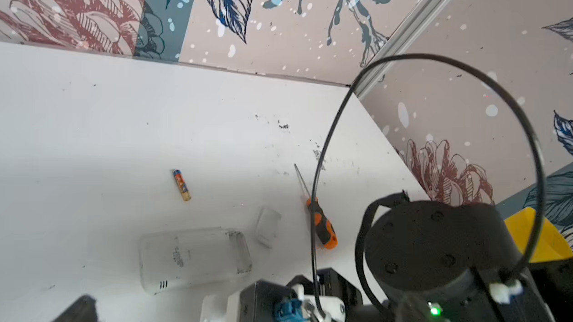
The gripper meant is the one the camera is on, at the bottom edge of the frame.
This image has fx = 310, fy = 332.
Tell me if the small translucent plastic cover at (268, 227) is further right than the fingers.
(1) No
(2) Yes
2
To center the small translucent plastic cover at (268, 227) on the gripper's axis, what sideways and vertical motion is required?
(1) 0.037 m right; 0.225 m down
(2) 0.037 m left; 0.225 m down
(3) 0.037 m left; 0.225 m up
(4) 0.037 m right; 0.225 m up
1
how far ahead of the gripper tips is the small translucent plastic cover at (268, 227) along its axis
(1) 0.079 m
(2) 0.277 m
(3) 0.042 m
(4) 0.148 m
2
